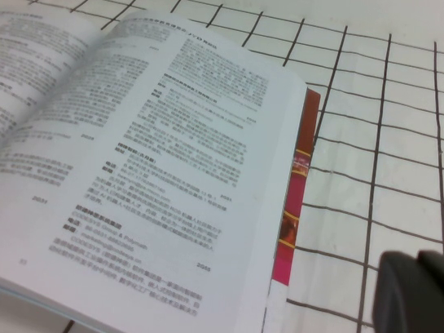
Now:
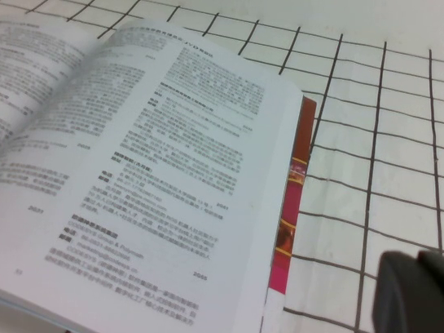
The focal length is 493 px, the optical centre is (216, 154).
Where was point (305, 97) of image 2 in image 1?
[309, 89]
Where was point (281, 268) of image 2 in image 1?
[284, 259]
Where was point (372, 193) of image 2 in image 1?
[376, 186]
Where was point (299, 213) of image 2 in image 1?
[302, 205]
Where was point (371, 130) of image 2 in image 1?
[376, 123]
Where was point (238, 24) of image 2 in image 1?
[242, 15]
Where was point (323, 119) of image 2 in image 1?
[327, 111]
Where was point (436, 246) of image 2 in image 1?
[440, 238]
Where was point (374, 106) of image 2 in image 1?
[378, 98]
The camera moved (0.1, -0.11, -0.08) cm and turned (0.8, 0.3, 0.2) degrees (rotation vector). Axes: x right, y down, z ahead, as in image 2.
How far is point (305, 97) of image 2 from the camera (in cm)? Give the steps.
In image 1: (309, 89)
Lens distortion: small
Without the rotation = (309, 89) rotated by (-0.8, -0.3, -0.2) degrees = (306, 96)
Disparity in x = 306 − 305 = 1 px, too small to triangulate
Depth by eye ≈ 43.9 cm
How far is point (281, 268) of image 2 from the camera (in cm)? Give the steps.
In image 1: (284, 259)
Lens distortion: small
Without the rotation = (284, 259) rotated by (-0.8, -0.3, -0.2) degrees = (282, 266)
Disparity in y = 266 − 268 = -2 px, too small to triangulate
Depth by eye ≈ 29.8 cm
